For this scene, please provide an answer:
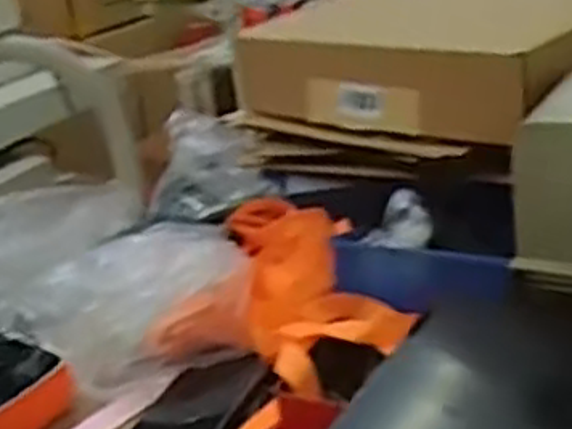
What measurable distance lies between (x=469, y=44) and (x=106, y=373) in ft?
1.712

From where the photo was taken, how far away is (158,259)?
0.978 metres

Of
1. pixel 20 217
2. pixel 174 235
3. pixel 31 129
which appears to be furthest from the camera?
pixel 31 129

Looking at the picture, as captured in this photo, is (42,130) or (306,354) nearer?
(306,354)

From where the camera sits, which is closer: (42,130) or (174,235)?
(174,235)

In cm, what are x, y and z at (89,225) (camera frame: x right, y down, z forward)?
(-22.9, 1.3, 113.8)

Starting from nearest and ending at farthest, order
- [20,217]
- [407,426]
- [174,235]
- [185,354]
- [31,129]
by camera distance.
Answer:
1. [407,426]
2. [185,354]
3. [174,235]
4. [20,217]
5. [31,129]

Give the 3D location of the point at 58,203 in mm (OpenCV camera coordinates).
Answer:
(-265, -13, 1141)

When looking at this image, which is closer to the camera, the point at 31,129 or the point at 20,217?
the point at 20,217

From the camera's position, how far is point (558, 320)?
2.171ft

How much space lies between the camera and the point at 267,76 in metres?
1.021

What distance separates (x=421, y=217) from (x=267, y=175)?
0.805 feet

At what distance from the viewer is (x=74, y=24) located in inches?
100.33

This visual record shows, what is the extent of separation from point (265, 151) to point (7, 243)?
31.6 cm

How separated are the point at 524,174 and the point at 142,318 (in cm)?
37.4

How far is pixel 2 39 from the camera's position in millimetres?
1072

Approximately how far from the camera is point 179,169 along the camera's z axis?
1150 mm

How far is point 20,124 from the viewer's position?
1438mm

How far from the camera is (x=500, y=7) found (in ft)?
3.427

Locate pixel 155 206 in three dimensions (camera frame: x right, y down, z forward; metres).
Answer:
(-0.155, -0.009, 1.161)

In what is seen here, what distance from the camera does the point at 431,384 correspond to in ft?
2.412

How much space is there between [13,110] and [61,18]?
1.118 metres

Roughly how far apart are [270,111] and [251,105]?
0.090 feet
